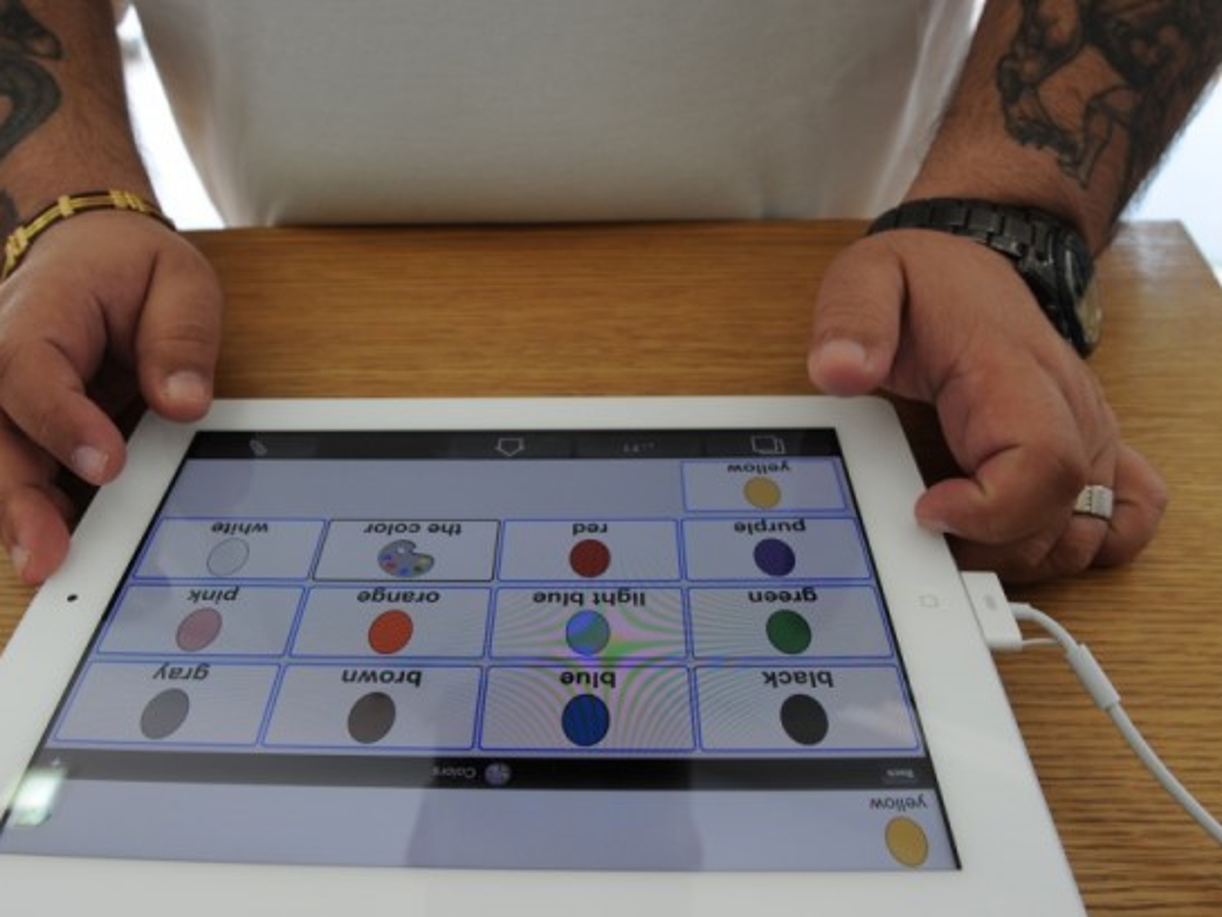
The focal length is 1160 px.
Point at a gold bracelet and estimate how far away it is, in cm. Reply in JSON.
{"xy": [68, 212], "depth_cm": 41.4}
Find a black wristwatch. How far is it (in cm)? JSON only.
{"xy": [1025, 250], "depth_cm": 37.3}
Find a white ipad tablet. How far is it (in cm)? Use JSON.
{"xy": [502, 704], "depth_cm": 28.3}
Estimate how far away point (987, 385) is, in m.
0.331
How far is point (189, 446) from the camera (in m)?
0.355
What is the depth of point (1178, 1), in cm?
43.0
